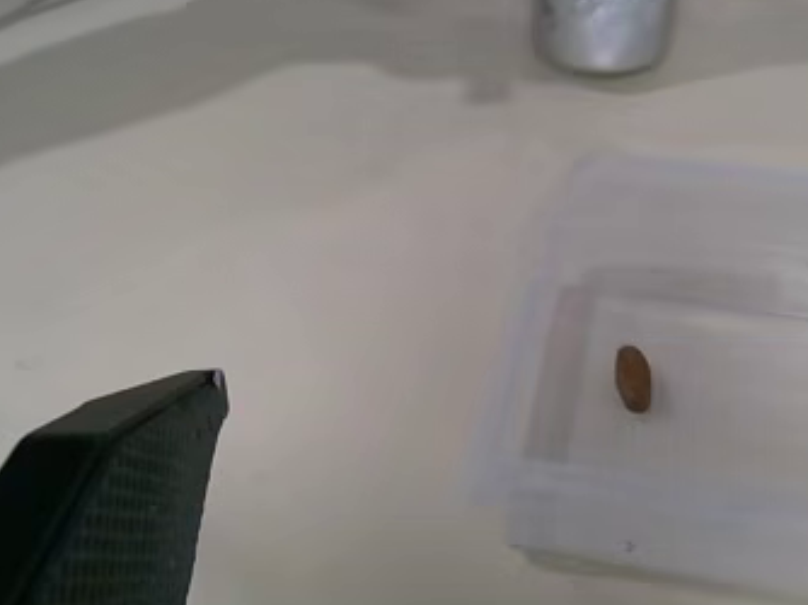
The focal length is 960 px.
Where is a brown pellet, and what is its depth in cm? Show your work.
Position in the image: (632, 373)
Edge pixels: (633, 347), (633, 412)
Span in pixels = 412 - 347 = 65 px
Real span ≈ 1.9 cm
Distance from the camera = focal length · real span / span in pixels = 960 · 1.9 / 65 = 28.1 cm
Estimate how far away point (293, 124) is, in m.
0.375
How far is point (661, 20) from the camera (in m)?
0.366
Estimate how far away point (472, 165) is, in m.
0.354
